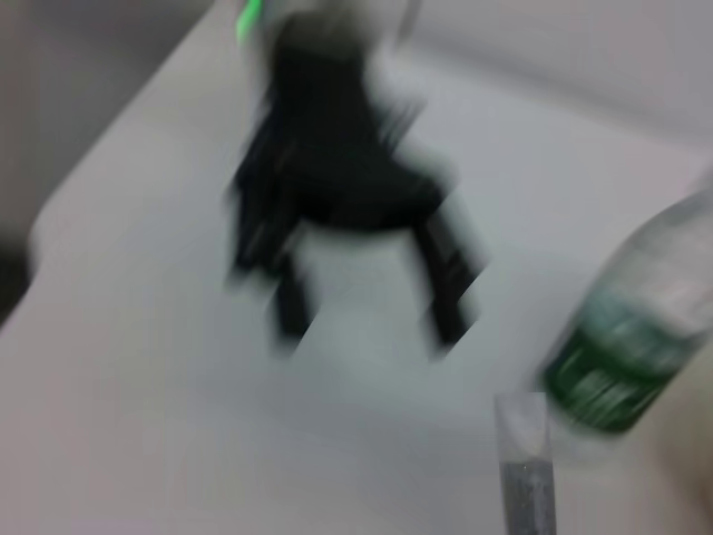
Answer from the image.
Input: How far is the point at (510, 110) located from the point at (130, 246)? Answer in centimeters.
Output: Around 41.3 cm
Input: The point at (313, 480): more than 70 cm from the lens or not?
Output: Nope
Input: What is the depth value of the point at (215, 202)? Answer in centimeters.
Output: Around 45.6 cm
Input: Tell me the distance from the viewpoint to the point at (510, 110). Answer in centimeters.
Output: Around 67.0 cm
